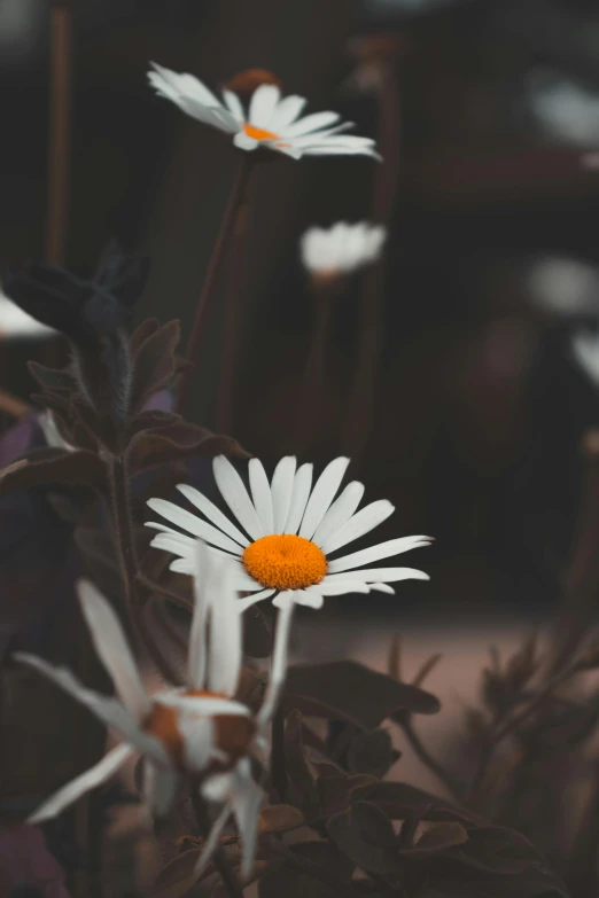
Side to side, the width of the white daisy flower at (179, 712) is about 4.2 cm.
The overall length of the yellow pollen disc at (223, 724) works out to 1.4 cm.
Straight-line distance, the drooping white petal at (100, 708) to the white daisy flower at (179, 712): 1.8 cm.
The depth of the drooping white petal at (100, 708) is 17.9 cm.
The dark leaf at (352, 694) sits 25.6 cm from the camera.
Measured along its longest side, the drooping white petal at (100, 708) is about 2.2 cm.
